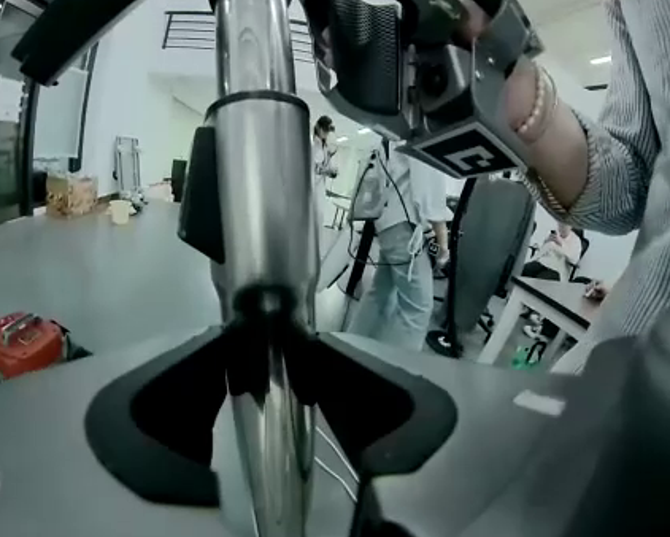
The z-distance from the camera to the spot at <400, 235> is 112 cm.
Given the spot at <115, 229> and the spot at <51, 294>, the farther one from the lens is the spot at <115, 229>.
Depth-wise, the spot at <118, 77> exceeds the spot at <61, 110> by 53 cm.
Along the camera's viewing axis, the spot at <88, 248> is 147 cm out.
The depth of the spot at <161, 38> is 240 cm.
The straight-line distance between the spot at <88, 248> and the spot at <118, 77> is 289 cm.
